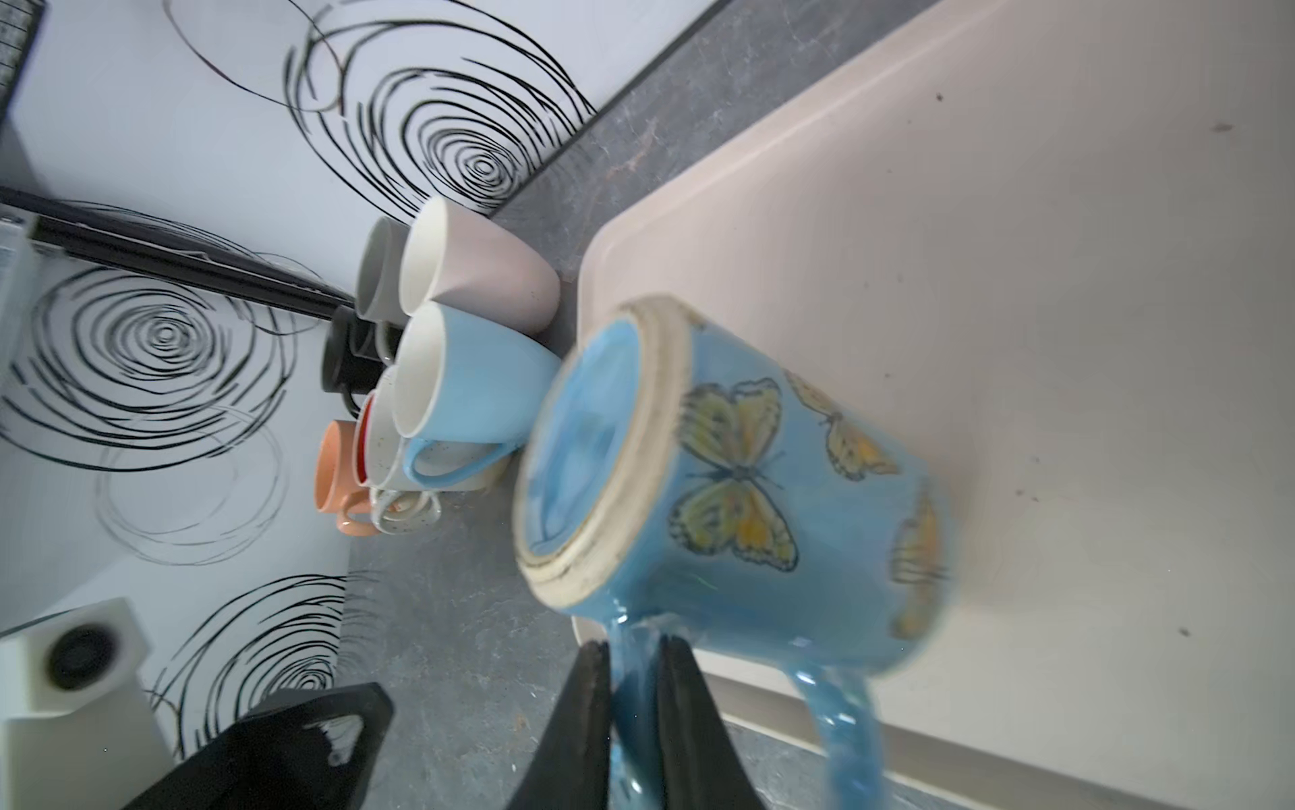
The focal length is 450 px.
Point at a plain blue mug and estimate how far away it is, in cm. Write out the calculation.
Position in the image: (474, 372)
Opposite edges: (420, 485), (493, 322)
Size in pixels = √((493 − 420)² + (485 − 322)²) = 179 px
True size ≈ 11.8 cm
Depth = focal length × true size / size in pixels = 450 × 11.8 / 179 = 29.7 cm
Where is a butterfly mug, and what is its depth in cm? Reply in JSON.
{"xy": [722, 516], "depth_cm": 9.5}
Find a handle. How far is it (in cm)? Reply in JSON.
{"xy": [447, 479], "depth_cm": 32.3}
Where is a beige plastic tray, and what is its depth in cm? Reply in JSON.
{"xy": [995, 234], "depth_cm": 16.5}
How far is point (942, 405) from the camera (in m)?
0.169
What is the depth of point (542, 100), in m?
0.410
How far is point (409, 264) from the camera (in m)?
0.342
